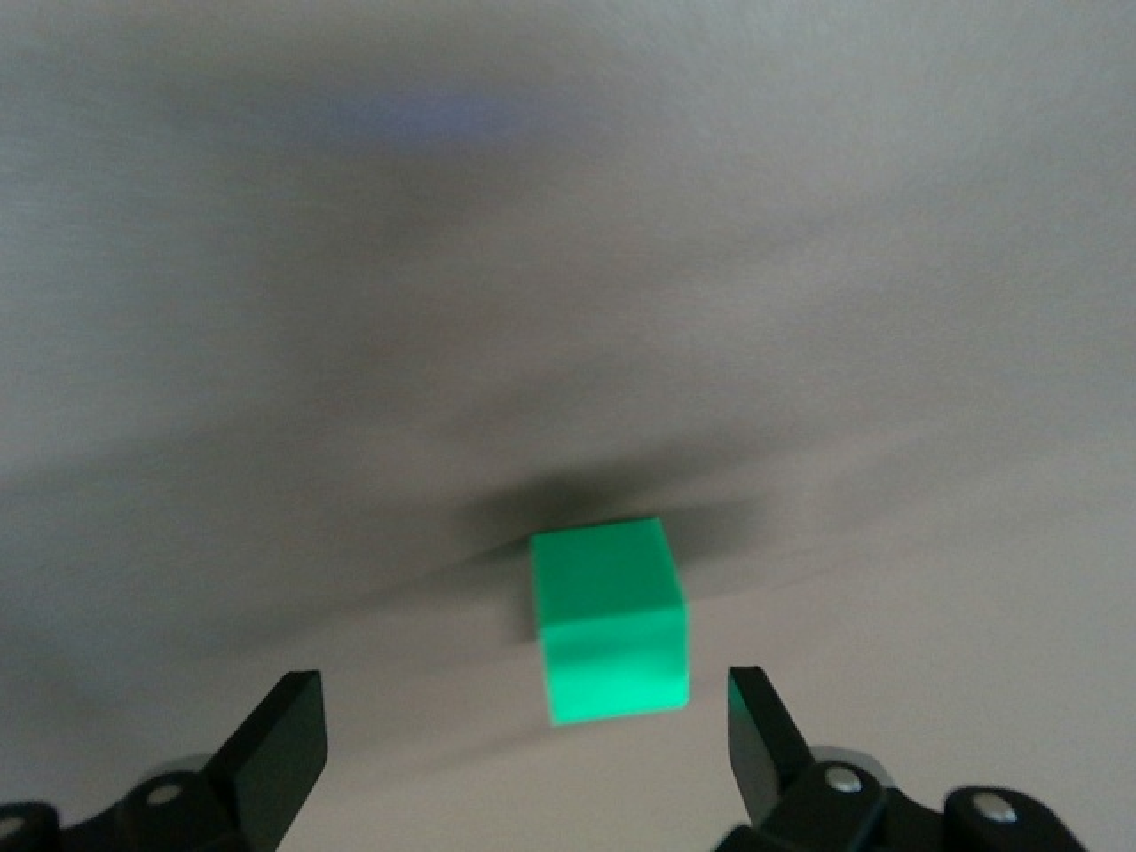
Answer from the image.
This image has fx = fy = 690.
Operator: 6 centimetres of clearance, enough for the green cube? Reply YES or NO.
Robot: YES
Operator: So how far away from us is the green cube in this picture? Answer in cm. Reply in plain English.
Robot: From the viewpoint of this photo, the green cube is 16.1 centimetres away.
